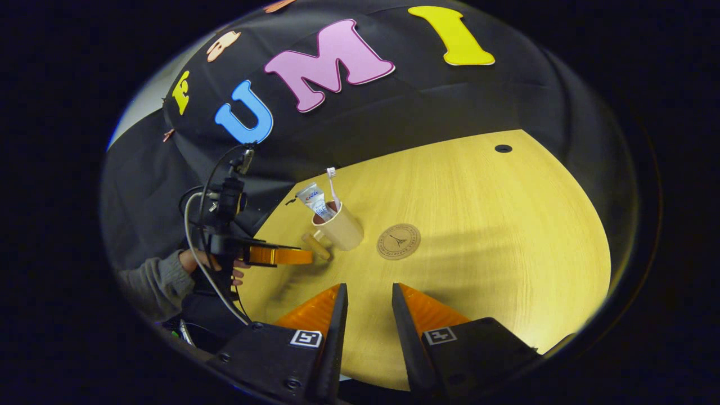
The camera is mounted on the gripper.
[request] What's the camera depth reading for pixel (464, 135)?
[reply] about 50.0 centimetres
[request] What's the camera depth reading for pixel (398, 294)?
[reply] about 12.1 centimetres
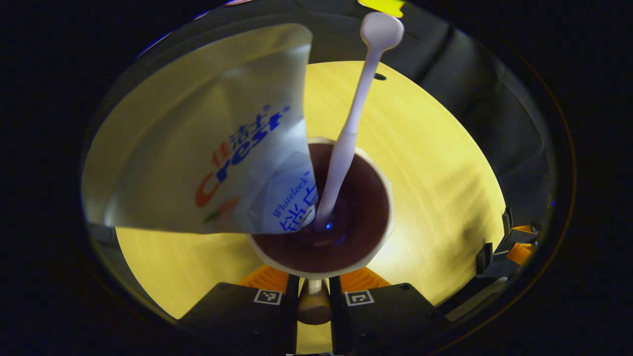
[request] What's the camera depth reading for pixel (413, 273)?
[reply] about 15.8 centimetres
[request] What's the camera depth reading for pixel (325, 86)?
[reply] about 30.0 centimetres
